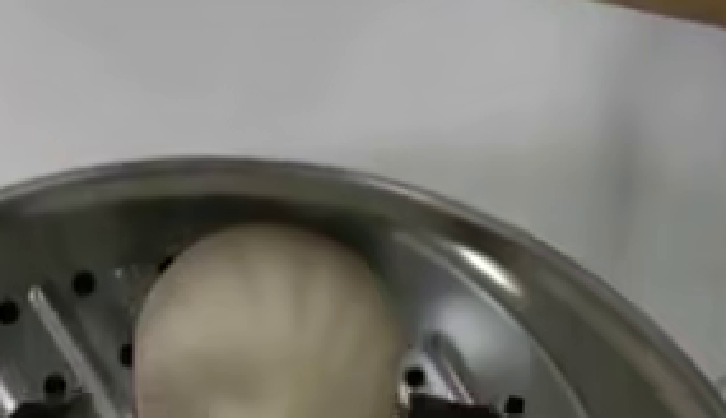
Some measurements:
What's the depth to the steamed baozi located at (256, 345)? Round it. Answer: The depth is 8 in.
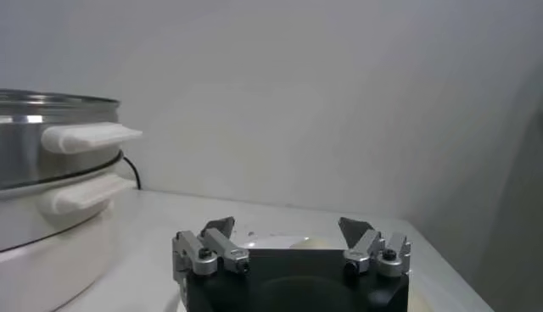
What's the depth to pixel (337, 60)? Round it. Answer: The depth is 23 in.
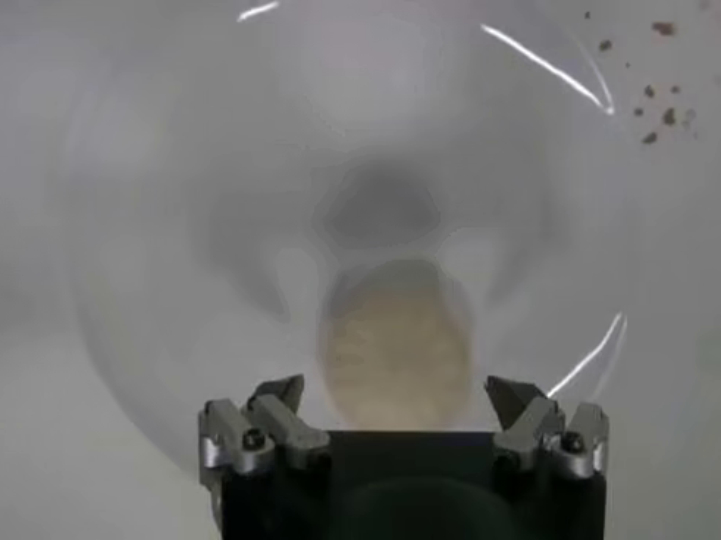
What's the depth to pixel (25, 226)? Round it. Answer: The depth is 11 in.
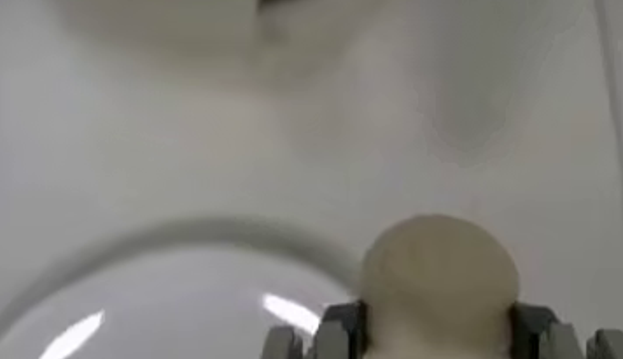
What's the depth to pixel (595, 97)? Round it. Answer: The depth is 18 in.
